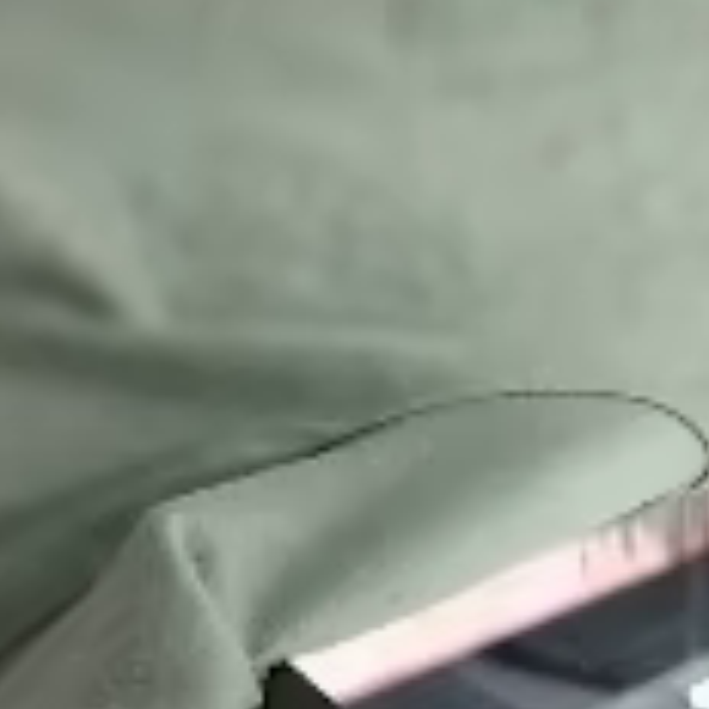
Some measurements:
Prompt: Estimate the camera's range to the point at (363, 241). (Unit: cm)
Response: 40.4

Prompt: Estimate the camera's range to the point at (113, 9). (Unit: cm)
Response: 34.5

Prompt: Estimate the camera's range to the point at (259, 33). (Unit: cm)
Response: 37.3

Prompt: Estimate the camera's range to the point at (449, 174). (Unit: cm)
Response: 42.2

